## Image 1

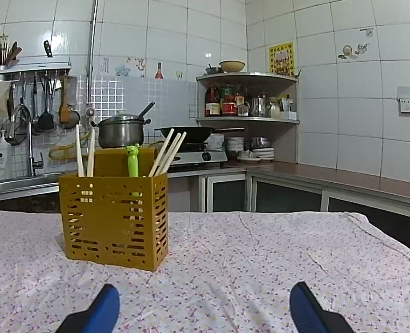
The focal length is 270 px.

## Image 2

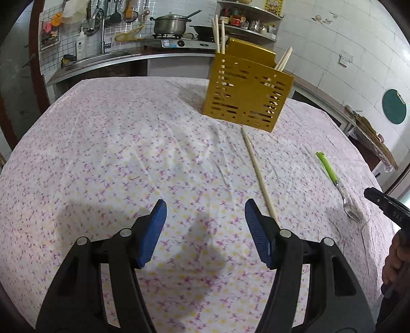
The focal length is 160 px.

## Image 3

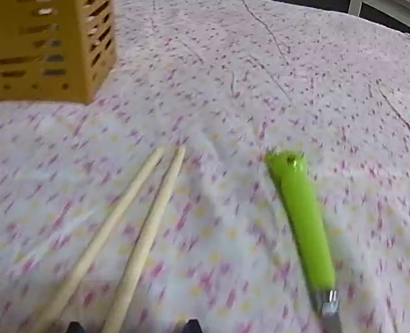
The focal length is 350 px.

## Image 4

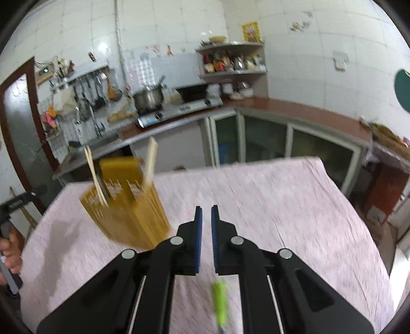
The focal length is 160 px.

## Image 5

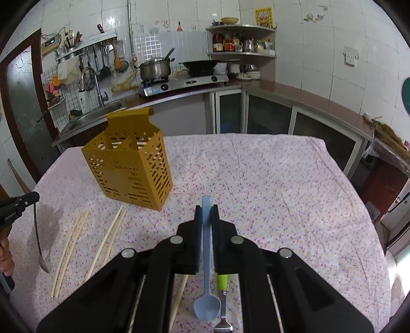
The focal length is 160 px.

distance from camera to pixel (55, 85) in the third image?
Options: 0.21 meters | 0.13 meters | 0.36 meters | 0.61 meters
0.21 meters
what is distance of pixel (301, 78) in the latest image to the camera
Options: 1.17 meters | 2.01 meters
1.17 meters
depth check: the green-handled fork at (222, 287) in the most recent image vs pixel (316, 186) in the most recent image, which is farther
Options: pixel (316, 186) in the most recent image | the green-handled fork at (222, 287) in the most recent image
pixel (316, 186) in the most recent image
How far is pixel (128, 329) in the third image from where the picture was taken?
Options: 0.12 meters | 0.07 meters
0.12 meters
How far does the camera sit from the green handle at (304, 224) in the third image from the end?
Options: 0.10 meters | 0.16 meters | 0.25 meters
0.16 meters
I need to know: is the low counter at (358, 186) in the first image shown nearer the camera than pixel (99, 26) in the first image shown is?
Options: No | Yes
Yes
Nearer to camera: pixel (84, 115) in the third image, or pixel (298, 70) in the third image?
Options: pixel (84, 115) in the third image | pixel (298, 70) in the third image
pixel (84, 115) in the third image
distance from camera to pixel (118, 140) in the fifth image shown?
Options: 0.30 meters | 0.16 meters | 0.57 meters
0.30 meters
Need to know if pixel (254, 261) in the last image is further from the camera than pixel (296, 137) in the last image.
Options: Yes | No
No
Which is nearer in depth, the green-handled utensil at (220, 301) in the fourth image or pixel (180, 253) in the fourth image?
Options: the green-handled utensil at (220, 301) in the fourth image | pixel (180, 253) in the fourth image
pixel (180, 253) in the fourth image
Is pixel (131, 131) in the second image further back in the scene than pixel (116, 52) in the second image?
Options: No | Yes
No
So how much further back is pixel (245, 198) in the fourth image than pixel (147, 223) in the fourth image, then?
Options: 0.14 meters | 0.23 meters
0.14 meters
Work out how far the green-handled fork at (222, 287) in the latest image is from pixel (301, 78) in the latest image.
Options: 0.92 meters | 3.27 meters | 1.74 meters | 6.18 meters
1.74 meters
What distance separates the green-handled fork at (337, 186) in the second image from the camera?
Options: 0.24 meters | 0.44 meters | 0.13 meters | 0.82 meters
0.24 meters
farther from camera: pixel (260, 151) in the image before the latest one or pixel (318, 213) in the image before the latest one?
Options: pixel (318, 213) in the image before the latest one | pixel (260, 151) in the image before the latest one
pixel (260, 151) in the image before the latest one
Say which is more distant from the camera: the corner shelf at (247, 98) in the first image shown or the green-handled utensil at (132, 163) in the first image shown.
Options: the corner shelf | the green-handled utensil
the corner shelf
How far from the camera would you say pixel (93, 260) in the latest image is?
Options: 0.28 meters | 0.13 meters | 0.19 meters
0.19 meters
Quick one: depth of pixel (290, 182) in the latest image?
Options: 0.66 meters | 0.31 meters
0.31 meters
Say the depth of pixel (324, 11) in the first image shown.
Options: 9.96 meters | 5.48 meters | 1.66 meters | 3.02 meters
1.66 meters
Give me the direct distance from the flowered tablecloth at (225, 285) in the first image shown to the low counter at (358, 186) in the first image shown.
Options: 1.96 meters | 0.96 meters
0.96 meters
